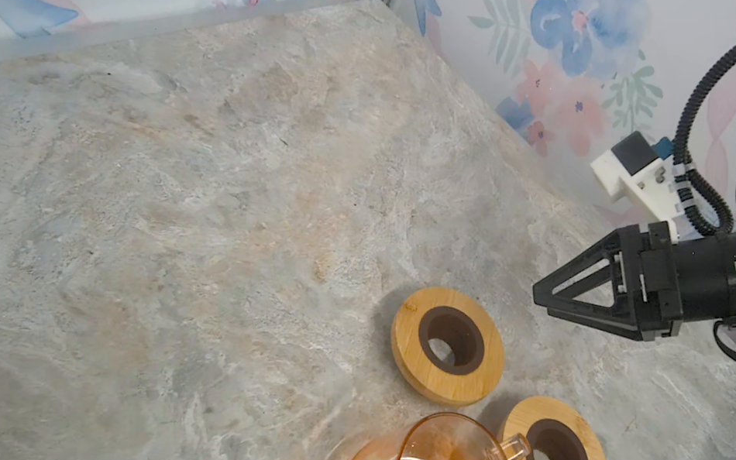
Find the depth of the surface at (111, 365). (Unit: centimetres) about 36.3 cm
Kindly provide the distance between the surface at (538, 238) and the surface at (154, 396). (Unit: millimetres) about 412 mm
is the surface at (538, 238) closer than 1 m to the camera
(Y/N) Y
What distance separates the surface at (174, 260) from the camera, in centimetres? about 42.4 cm
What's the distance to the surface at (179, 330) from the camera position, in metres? about 0.391 m
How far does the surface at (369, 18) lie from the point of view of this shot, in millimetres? about 734 mm
